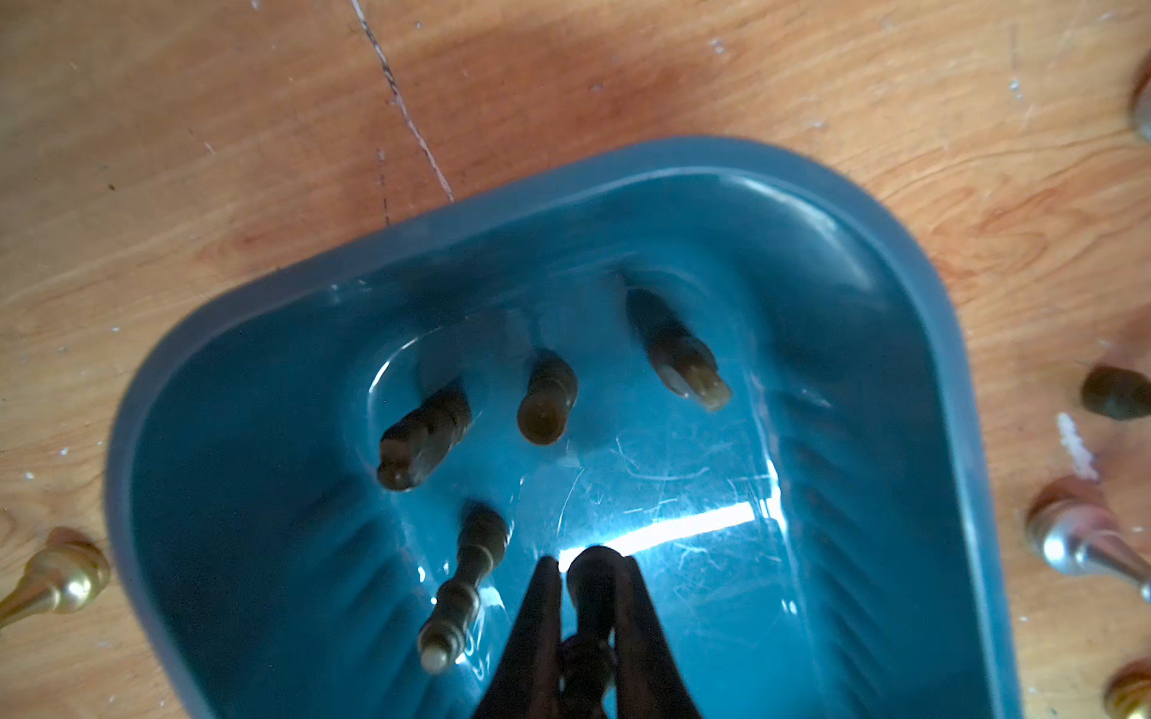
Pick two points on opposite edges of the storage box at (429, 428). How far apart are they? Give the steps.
True size ≈ 15.7 cm
Opposite edges: (113, 428), (979, 428)
Size in pixels = 979 - 113 = 866 px
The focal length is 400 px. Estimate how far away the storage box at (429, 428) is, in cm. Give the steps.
Distance = focal length · true size / size in pixels = 400 · 15.7 / 866 = 7.3 cm
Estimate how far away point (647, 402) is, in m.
0.134
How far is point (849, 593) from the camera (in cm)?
12.6
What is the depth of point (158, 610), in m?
0.080
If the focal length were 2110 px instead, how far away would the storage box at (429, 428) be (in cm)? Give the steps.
Distance = focal length · true size / size in pixels = 2110 · 15.7 / 866 = 38.3 cm
